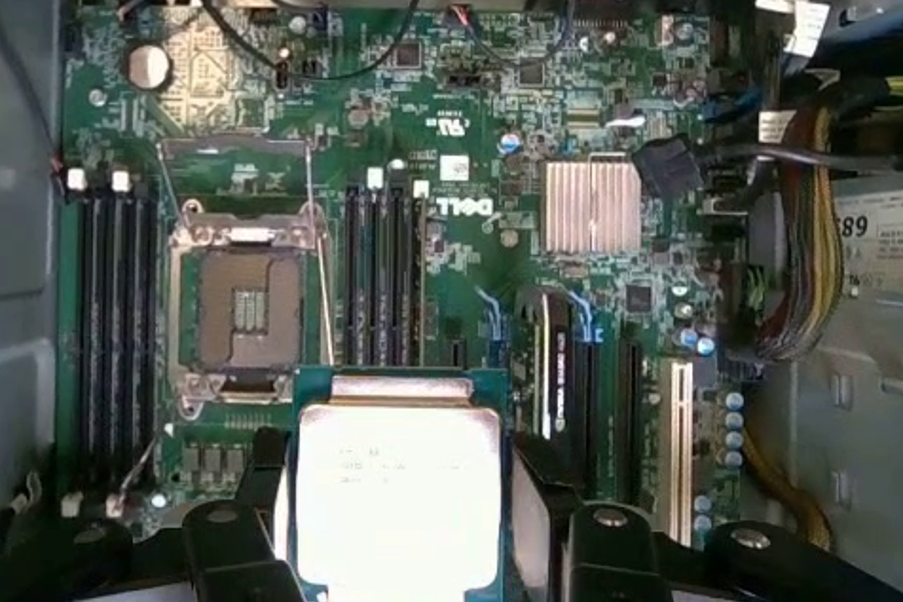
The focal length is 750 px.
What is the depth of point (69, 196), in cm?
34.5
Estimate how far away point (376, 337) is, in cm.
35.1
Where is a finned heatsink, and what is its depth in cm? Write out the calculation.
Position in the image: (592, 204)
Edges: (543, 206), (640, 206)
Apparent size = 640 − 543 = 97 px
Physical size ≈ 4.4 cm
Distance from the camera = focal length × physical size / apparent size = 750 × 4.4 / 97 = 34.0 cm
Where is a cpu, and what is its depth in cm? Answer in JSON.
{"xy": [399, 502], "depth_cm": 13.9}
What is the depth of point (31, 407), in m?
0.341
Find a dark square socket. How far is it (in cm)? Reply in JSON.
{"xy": [239, 312], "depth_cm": 35.3}
